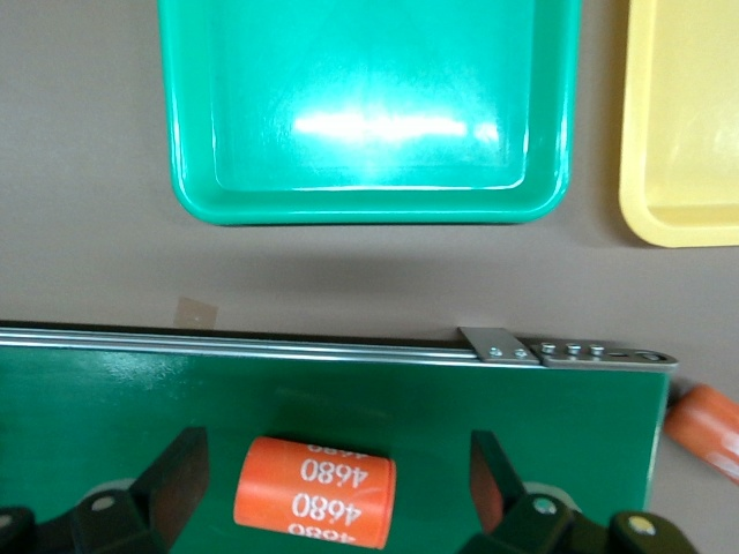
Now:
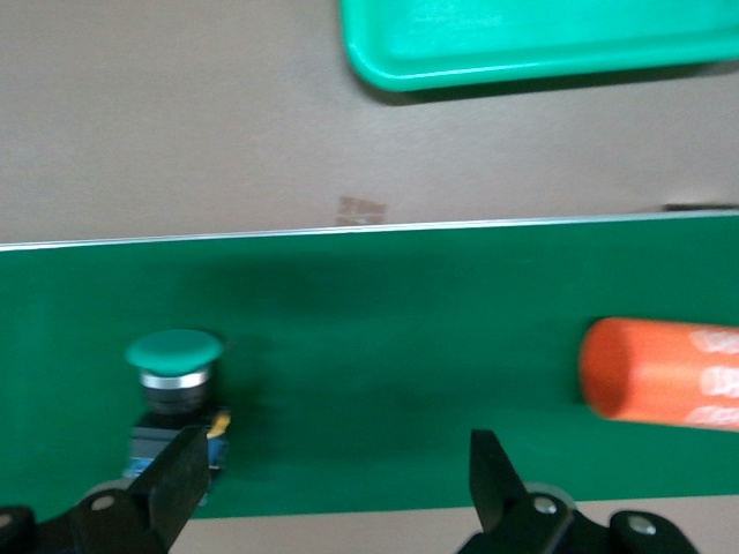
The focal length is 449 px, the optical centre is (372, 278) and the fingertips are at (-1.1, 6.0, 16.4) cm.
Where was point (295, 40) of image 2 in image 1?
[141, 166]
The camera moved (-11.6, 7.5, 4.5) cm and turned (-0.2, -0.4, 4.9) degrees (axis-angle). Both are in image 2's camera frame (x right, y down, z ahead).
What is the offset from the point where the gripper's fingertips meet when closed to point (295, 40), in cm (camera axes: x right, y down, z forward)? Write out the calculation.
Match in image 1: (141, 166)
Lens distortion: small
Without the rotation = (141, 166) rotated by (0.2, 0.4, -4.9) degrees = (136, 185)
Disparity in x = 136 - 295 = -159 px
Pixels from centre = 136 - 372 = -236 px
Depth = (focal length * move right - pixels from centre * move ahead) / disparity = (449 * (-11.6) - (-236) * 4.5) / (-159) = (-5208.4 - (-1062)) / (-159) = -4146.4 / (-159) = 26.1 cm
Right of the camera ~ -4.5 cm
Down from the camera ~ -14.0 cm
From the fingertips = (right, down, depth) - fingertips = (-4.5, -14.0, 26.1) - (-1.1, 6.0, 16.4) = (-3.4, -20.0, 9.7) cm
Between the fingers? no
